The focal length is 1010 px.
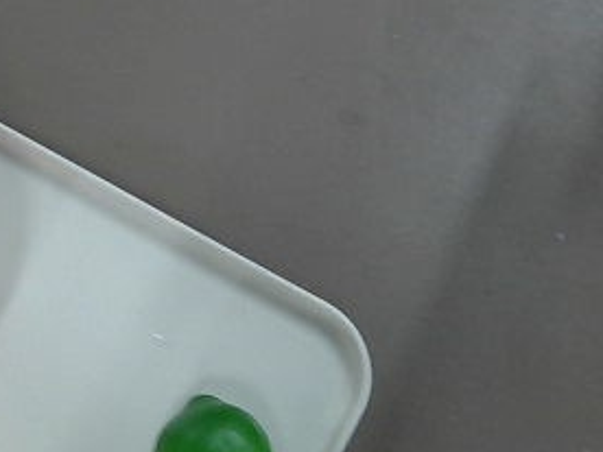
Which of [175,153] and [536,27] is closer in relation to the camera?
[175,153]

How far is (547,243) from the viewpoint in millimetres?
473

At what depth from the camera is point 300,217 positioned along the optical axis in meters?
0.471

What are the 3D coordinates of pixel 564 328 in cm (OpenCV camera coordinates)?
(11.6, 4.5, 46.0)

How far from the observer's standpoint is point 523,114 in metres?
0.493

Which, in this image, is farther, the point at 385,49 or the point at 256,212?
the point at 385,49

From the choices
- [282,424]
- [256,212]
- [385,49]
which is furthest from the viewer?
[385,49]

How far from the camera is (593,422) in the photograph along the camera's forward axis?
1.468 ft

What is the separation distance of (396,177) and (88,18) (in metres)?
0.173

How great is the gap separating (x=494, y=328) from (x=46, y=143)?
22.5cm

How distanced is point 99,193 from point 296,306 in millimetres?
105

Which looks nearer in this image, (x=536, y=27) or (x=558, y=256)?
(x=558, y=256)

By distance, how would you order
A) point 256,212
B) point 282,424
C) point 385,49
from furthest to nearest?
point 385,49 > point 256,212 > point 282,424

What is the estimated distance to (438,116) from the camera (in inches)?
19.32

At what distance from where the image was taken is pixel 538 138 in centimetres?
48.9

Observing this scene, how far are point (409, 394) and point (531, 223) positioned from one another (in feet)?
0.325

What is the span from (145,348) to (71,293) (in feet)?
0.140

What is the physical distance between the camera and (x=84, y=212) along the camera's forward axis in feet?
1.521

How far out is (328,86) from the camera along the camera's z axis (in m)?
0.493

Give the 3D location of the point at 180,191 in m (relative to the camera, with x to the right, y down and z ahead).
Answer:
(-0.057, -0.016, 0.472)

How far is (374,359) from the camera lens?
17.77 inches

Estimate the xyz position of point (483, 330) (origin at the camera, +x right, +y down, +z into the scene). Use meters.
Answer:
(0.081, 0.047, 0.458)

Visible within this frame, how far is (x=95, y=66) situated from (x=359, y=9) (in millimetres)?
135
